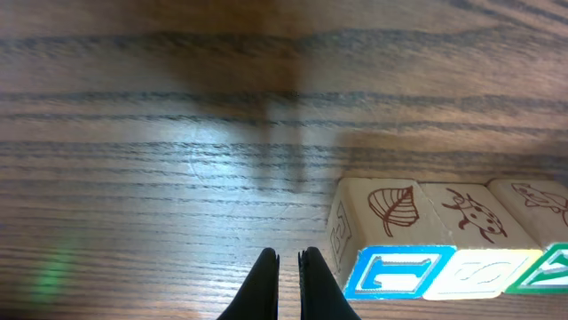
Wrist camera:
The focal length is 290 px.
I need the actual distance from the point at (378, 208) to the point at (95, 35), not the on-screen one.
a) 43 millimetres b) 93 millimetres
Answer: b
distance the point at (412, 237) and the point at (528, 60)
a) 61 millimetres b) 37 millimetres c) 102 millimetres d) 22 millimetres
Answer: a
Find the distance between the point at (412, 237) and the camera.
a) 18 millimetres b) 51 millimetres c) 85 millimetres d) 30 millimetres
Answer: c
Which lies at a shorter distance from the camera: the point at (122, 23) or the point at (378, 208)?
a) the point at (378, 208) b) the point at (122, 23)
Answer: b
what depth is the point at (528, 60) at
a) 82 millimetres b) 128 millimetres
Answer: a
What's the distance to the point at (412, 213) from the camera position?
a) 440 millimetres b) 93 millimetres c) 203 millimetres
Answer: b
